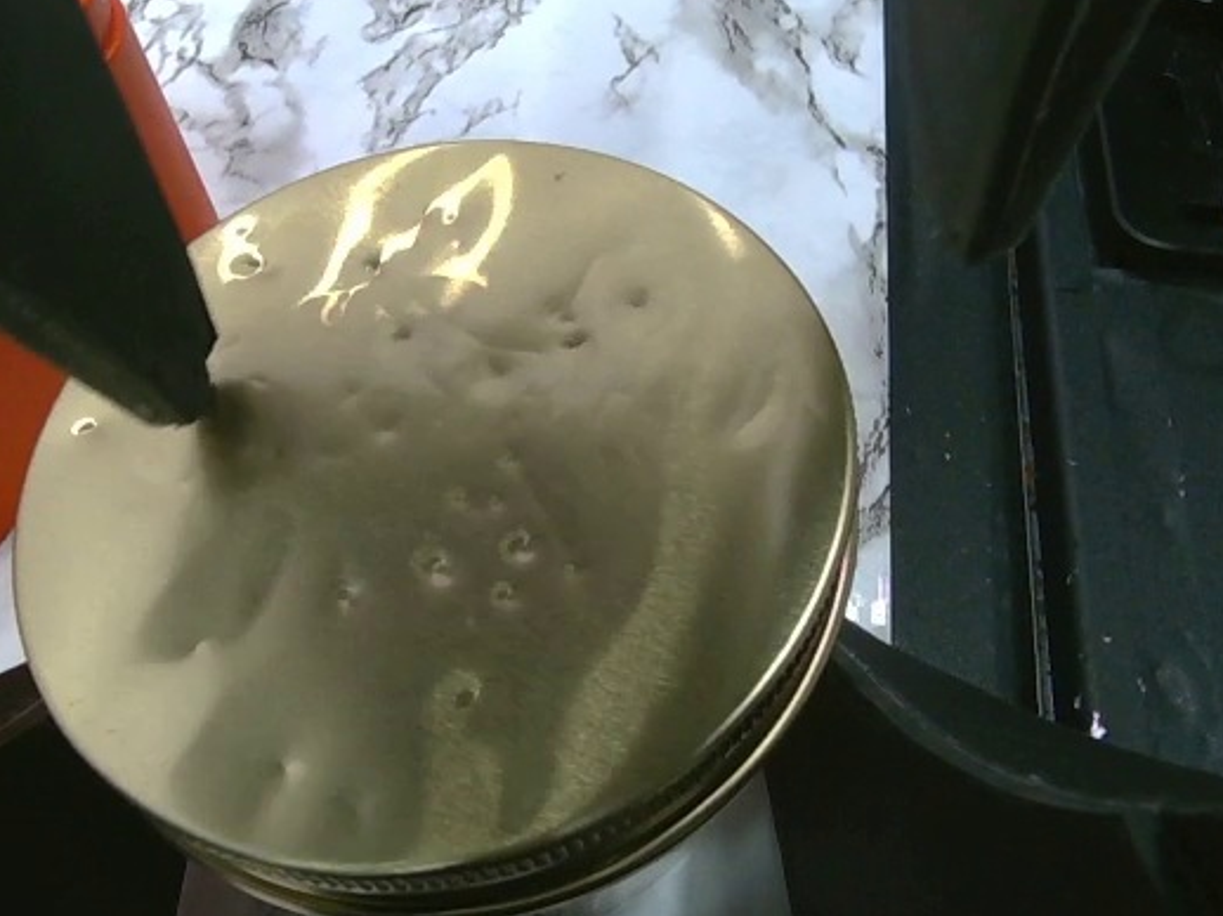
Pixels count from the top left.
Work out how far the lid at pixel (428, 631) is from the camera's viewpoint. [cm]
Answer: 7.7 cm
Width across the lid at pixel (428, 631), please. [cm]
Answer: 7.6 cm
